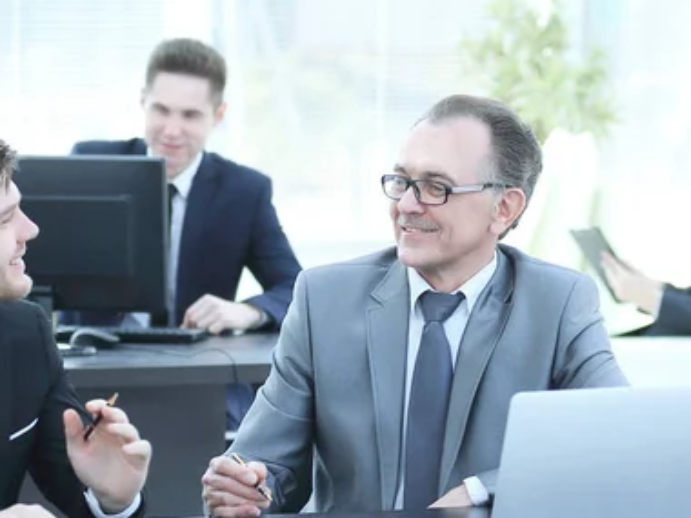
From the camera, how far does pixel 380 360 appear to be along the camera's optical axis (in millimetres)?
3039

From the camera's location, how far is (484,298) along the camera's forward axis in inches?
122

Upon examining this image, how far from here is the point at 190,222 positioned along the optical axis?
4.98 m

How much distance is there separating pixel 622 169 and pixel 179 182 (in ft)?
7.91

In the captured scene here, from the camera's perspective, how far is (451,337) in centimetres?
308

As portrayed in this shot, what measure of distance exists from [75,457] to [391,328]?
0.65 m

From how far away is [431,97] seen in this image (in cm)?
667

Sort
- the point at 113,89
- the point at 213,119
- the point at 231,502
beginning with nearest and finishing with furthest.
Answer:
the point at 231,502
the point at 213,119
the point at 113,89

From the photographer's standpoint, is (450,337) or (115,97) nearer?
(450,337)

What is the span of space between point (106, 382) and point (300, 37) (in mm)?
2644

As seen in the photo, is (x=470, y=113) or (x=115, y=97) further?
(x=115, y=97)

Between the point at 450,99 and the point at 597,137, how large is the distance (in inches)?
139

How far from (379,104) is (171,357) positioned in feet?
8.18

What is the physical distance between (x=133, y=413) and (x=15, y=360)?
160 cm

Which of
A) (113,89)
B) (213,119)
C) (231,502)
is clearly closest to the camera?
(231,502)

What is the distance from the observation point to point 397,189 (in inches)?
122

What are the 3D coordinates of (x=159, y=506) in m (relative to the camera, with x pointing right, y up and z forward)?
(-0.47, -0.62, 4.41)

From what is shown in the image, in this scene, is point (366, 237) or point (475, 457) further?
point (366, 237)

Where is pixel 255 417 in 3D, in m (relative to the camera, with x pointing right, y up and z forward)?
(-0.16, -0.28, 3.08)

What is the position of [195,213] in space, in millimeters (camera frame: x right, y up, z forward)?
(-425, 129, 4983)

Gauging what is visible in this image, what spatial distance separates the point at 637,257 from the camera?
673 cm

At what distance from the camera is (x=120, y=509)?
8.79ft

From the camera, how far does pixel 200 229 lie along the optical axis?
499 centimetres
